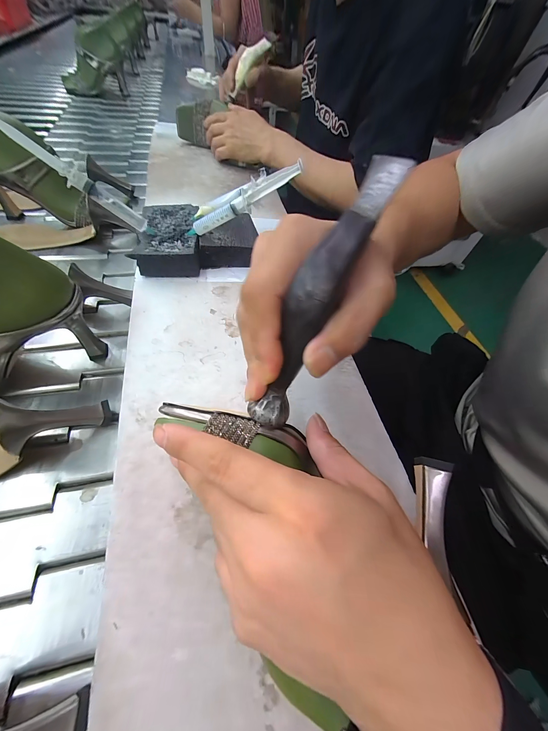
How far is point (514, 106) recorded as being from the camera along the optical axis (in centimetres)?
99.7

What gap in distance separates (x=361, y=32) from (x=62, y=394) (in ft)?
2.40

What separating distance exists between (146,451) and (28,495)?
13.4 cm

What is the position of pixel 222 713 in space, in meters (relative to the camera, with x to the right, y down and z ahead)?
(-0.030, 0.204, 0.150)

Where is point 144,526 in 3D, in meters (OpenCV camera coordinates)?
(-0.098, 0.122, 0.194)

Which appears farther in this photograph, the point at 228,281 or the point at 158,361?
the point at 228,281

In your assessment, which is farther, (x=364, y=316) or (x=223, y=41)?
(x=223, y=41)

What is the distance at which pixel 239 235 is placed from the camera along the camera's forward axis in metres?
0.36

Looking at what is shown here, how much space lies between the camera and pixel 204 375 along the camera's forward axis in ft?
0.89

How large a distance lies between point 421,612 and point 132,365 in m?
0.28

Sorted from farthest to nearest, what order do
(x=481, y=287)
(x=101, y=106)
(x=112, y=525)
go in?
(x=481, y=287) > (x=101, y=106) > (x=112, y=525)

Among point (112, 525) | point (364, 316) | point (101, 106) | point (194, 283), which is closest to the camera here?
point (364, 316)

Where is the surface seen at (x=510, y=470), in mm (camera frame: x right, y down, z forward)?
(238, 105, 257)

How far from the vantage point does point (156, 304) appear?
0.32m

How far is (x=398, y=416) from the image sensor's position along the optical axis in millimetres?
490

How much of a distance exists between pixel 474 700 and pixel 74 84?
1.60 meters

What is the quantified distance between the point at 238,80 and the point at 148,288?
56.4 cm

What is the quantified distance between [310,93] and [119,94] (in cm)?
87.8

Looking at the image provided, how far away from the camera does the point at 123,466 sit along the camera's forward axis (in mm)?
216

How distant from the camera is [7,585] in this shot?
0.21m

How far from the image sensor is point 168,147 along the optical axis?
58.5cm

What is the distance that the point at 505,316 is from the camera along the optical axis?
1.36m
